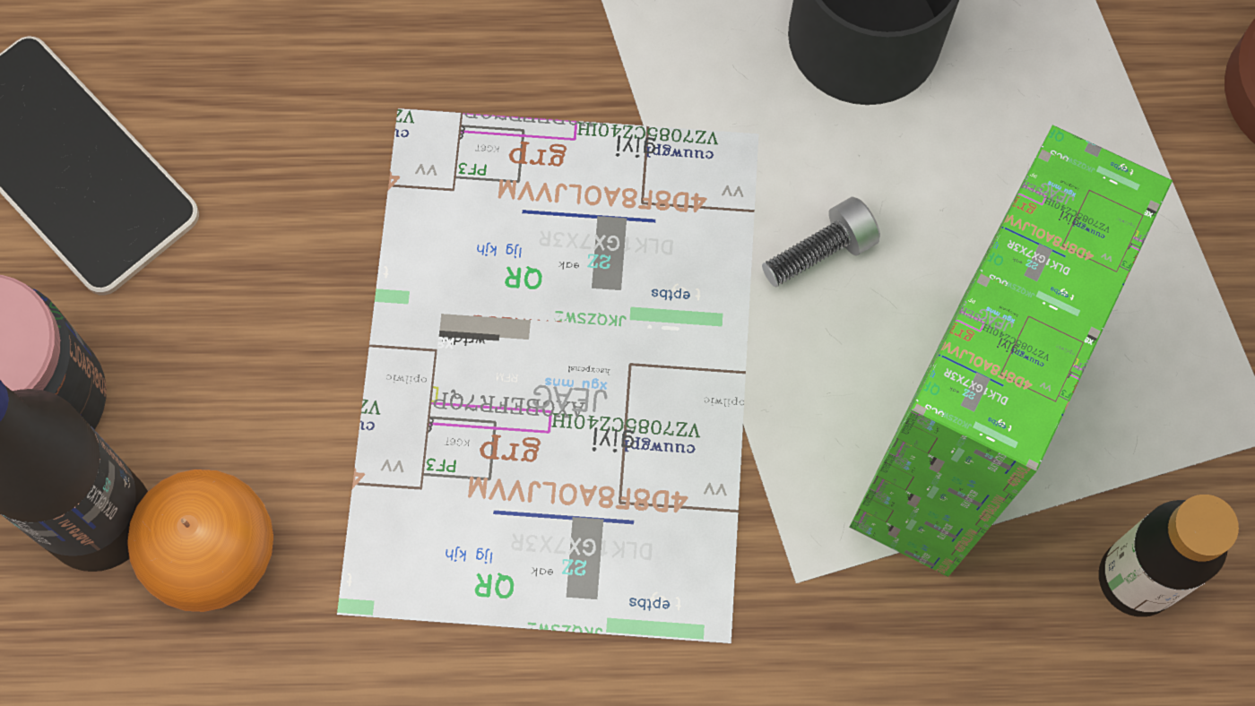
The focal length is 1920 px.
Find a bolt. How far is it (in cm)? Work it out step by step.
Location: (840, 234)
Edge pixels: (767, 276), (872, 215)
Size in pixels = sqrt((872 - 767)**2 + (276 - 215)**2) = 121 px
Real size ~ 6.8 cm
Distance from the camera = focal length * real size / size in pixels = 1920 * 6.8 / 121 = 107.9 cm
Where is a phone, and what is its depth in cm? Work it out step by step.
Location: (82, 173)
Edge pixels: (18, 211), (117, 120)
Size in pixels = sqrt((117 - 18)**2 + (211 - 120)**2) = 134 px
Real size ~ 7.6 cm
Distance from the camera = focal length * real size / size in pixels = 1920 * 7.6 / 134 = 108.9 cm
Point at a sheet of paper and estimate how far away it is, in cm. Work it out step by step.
Location: (556, 378)
Edge pixels: (534, 628), (570, 121)
Size in pixels = sqrt((570 - 534)**2 + (628 - 121)**2) = 508 px
Real size ~ 29.5 cm
Distance from the camera = focal length * real size / size in pixels = 1920 * 29.5 / 508 = 111.5 cm
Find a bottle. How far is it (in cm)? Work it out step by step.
Location: (1168, 555)
Edge pixels: (1141, 520), (1197, 587)
Size in pixels = sqrt((1197 - 1141)**2 + (587 - 520)**2) = 87 px
Real size ~ 4.2 cm
Distance from the camera = focal length * real size / size in pixels = 1920 * 4.2 / 87 = 92.7 cm
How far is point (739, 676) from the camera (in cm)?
101.4
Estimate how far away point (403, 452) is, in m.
1.048
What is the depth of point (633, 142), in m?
1.108
